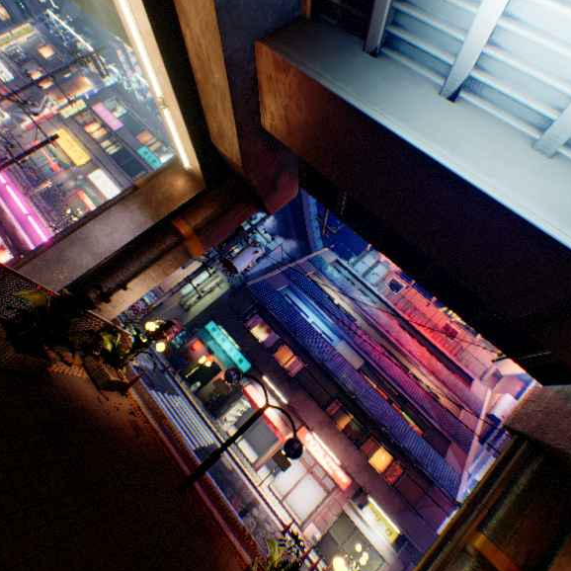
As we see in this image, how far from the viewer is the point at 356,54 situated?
6.13 meters

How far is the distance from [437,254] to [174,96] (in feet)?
23.0

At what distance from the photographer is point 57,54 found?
39.2 metres

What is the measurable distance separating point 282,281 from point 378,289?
34.6ft

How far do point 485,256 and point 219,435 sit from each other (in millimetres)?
17305

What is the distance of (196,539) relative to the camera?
7286 millimetres

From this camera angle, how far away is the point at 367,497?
61.1 feet

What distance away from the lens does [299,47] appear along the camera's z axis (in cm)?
623

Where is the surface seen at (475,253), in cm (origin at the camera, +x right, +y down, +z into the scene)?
(339, -58, 576)

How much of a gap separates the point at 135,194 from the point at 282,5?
22.6 ft

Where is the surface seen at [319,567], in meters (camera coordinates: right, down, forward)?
(1.67, 14.07, 15.99)

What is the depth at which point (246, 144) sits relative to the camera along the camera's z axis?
8167 millimetres

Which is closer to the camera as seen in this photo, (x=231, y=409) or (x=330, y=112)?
(x=330, y=112)

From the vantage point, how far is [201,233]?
10389 millimetres

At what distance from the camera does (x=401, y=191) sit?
6.09 meters

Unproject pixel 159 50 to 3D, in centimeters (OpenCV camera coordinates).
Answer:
(-264, -491, 647)

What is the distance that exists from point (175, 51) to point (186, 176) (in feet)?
13.8

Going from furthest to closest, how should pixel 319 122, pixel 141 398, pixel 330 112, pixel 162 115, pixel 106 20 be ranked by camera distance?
pixel 106 20
pixel 141 398
pixel 162 115
pixel 319 122
pixel 330 112

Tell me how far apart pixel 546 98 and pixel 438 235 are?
8.14 feet

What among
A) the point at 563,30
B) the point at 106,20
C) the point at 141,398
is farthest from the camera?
the point at 106,20

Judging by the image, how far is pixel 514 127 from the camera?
5.35 meters

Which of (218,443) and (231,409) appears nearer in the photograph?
(218,443)

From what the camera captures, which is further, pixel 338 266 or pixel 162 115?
pixel 338 266
